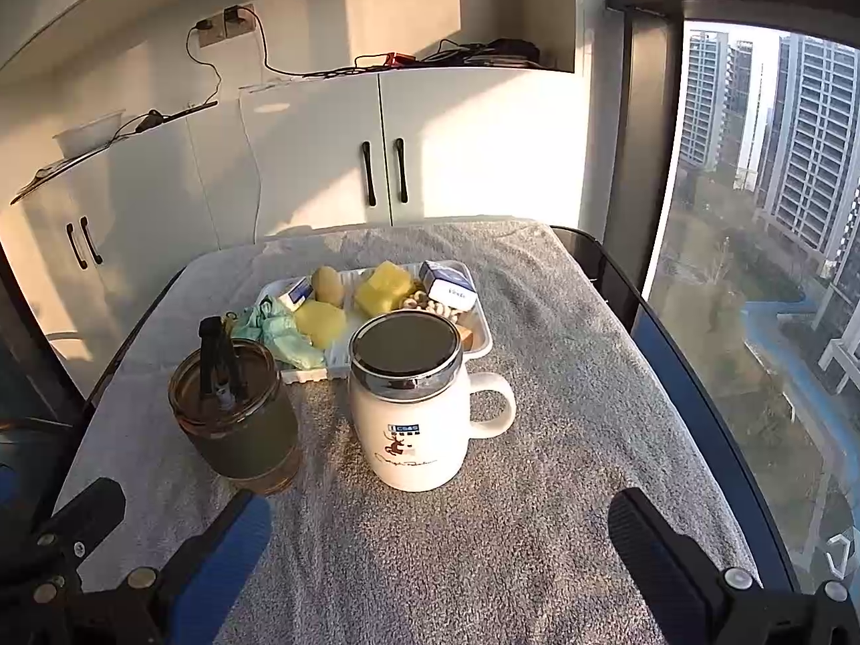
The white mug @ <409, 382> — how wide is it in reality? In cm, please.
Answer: 12 centimetres.
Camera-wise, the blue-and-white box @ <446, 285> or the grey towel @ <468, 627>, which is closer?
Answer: The grey towel.
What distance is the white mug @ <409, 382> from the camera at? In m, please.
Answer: 0.25 metres.
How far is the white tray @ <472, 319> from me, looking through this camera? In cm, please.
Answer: 45 centimetres.
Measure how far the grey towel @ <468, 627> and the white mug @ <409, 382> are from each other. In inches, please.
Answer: 7 inches.
